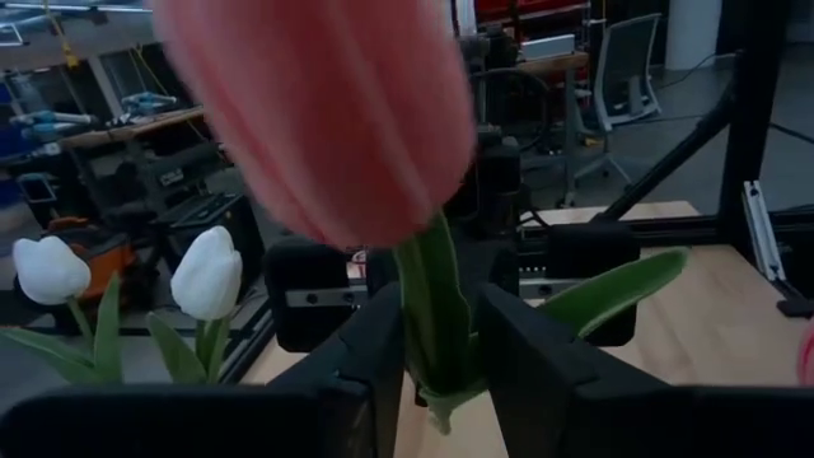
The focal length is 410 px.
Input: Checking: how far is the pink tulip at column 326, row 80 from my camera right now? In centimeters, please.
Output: That's 6.2 cm.
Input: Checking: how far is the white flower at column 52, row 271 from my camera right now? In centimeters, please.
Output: That's 26.5 cm.
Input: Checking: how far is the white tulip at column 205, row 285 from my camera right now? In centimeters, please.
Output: That's 21.3 cm.
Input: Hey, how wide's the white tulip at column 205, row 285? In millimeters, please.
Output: Maybe 33 mm.
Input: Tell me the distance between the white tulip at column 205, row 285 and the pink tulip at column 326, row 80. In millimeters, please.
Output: Straight line: 185 mm.
